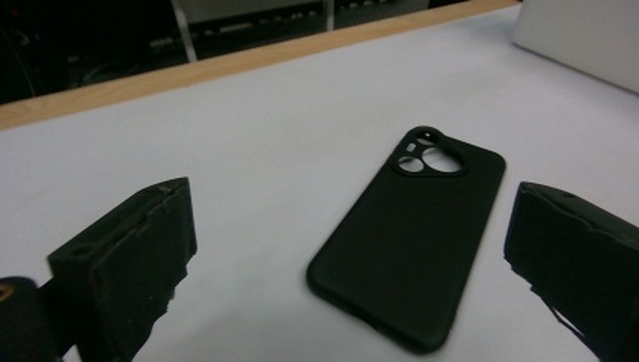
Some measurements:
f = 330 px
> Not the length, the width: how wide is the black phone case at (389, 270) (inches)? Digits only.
2.9
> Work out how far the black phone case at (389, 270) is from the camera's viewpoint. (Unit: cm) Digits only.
17.2
